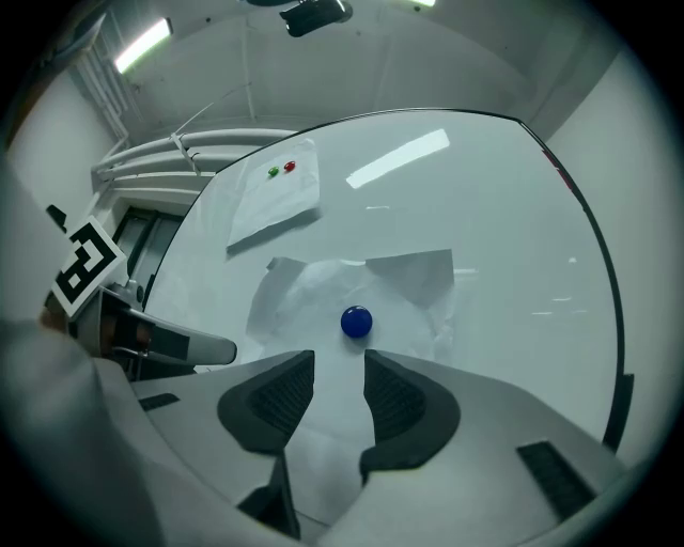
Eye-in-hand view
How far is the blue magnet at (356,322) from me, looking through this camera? Looks like 14.0 cm.
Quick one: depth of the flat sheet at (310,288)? Estimated at 17.6 cm.
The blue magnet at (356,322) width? It's about 2.9 cm across.
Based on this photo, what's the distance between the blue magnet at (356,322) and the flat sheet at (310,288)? Roughly 6.5 cm.
